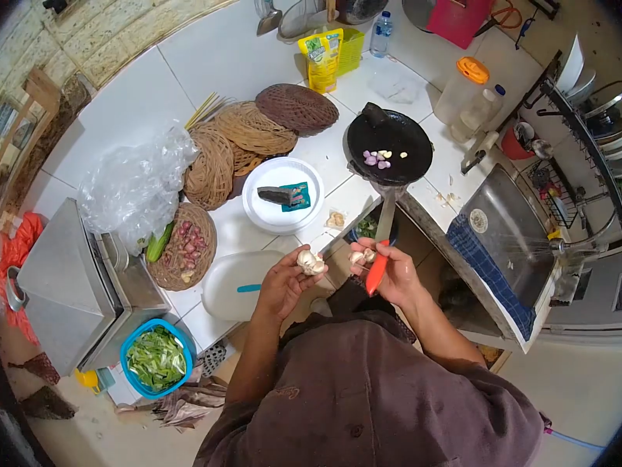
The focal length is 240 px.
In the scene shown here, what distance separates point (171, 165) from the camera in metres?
0.47

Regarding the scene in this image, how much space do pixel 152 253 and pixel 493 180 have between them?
116.9 cm

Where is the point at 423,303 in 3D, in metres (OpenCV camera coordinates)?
(0.196, 0.122, 0.373)

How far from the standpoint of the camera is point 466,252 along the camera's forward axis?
1.907 feet

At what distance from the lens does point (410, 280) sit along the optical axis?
1.266ft

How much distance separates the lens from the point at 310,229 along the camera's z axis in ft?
2.00

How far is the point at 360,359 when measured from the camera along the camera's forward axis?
0.28 meters

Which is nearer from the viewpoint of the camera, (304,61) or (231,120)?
(231,120)

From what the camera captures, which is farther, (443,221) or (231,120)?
(443,221)

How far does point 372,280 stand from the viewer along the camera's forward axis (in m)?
0.41

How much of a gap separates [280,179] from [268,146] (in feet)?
0.32

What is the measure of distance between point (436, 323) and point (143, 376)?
0.72m

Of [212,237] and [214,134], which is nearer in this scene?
[214,134]

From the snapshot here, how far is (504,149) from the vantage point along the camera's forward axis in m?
0.57

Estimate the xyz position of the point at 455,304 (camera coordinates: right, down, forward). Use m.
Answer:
(0.749, 0.369, 1.041)

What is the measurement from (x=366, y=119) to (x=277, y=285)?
51.0 centimetres

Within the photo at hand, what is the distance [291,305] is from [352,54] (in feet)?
2.61

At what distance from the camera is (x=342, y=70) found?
0.67 metres

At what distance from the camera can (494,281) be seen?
554 millimetres

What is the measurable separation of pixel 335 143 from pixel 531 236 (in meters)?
0.88

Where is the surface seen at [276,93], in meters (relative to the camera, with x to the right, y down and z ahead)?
(-0.096, -0.386, 0.578)
